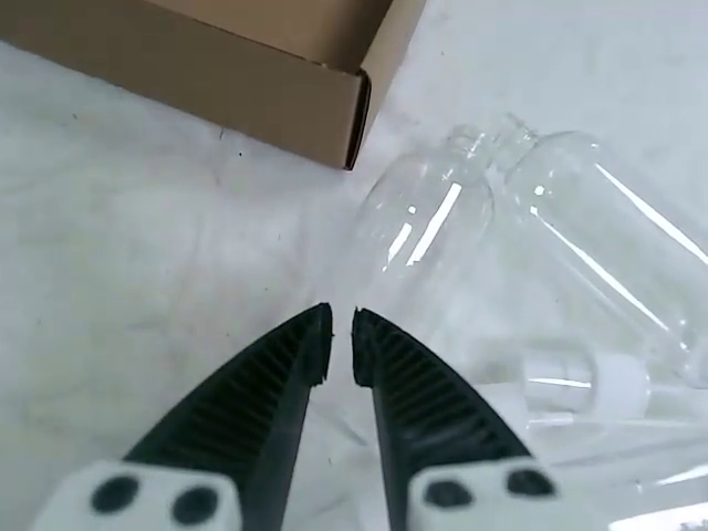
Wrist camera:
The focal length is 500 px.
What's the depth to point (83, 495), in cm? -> About 7.2 cm.
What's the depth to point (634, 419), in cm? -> About 18.3 cm.
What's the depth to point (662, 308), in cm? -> About 20.4 cm.
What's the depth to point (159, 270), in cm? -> About 18.0 cm.
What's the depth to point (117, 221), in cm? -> About 18.5 cm.
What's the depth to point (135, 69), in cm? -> About 18.8 cm.
